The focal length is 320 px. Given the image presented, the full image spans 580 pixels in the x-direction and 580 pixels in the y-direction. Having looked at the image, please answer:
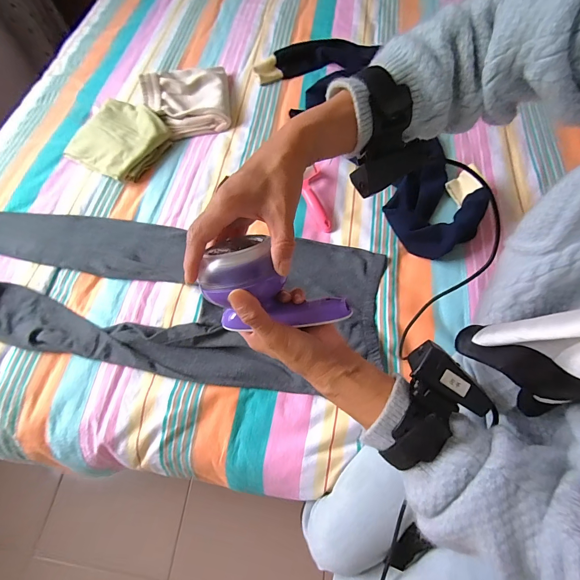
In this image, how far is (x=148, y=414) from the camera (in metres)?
0.543

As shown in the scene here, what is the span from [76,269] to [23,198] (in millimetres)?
269

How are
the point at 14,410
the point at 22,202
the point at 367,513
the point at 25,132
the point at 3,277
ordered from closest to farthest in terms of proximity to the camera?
the point at 367,513
the point at 14,410
the point at 3,277
the point at 22,202
the point at 25,132

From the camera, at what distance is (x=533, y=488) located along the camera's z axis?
0.222 metres

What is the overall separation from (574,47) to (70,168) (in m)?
0.943

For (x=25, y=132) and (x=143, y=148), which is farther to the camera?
(x=25, y=132)

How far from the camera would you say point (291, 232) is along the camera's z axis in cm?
26.4

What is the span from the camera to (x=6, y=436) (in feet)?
1.906

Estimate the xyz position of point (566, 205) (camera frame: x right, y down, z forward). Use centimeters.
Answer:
(16.9, -5.2, 19.6)

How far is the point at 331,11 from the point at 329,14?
22 millimetres

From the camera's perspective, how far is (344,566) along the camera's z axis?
0.437 metres

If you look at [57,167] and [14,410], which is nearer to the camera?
[14,410]

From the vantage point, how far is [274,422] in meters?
0.523

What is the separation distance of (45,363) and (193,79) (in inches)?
30.47

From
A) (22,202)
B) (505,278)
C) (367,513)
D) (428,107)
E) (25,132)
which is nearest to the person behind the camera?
(505,278)

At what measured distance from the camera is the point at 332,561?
1.441 feet

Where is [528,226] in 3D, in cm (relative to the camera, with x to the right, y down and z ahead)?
(16.7, -4.5, 22.5)

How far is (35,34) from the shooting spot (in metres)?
1.389

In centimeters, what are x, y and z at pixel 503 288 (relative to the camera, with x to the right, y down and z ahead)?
(16.9, -0.1, 25.4)

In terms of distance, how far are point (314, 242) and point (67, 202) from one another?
0.593m

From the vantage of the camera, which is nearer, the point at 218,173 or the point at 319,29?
the point at 218,173

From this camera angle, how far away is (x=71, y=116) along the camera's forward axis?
87.8 centimetres

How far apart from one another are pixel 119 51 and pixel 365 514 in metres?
1.359
